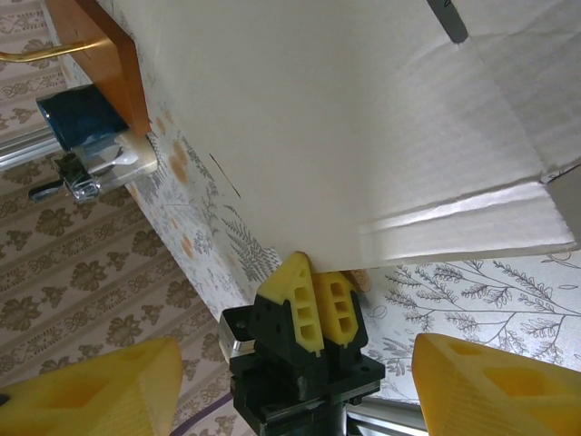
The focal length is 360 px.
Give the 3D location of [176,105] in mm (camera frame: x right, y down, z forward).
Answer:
(-109, -104, 330)

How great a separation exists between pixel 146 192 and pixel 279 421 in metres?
0.521

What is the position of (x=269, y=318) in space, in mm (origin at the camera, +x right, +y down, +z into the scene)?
(-15, 65, 228)

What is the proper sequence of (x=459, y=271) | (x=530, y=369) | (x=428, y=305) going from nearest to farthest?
(x=530, y=369), (x=459, y=271), (x=428, y=305)

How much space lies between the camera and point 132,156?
45.7 centimetres

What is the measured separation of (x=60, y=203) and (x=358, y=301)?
0.781 meters

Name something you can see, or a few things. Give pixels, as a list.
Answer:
- box panel [345,118]

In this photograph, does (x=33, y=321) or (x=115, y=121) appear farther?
(x=33, y=321)

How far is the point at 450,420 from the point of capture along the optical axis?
0.242ft

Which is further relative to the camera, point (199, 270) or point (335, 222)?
point (199, 270)

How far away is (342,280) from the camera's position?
24.6cm

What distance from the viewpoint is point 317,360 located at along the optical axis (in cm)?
21.3

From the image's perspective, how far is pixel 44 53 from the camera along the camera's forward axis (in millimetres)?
392

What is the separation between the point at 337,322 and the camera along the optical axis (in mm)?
230

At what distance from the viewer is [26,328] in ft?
2.232

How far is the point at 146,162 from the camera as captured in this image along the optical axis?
46.8cm

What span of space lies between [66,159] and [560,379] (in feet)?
1.585

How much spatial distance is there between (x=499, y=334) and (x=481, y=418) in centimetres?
13.7
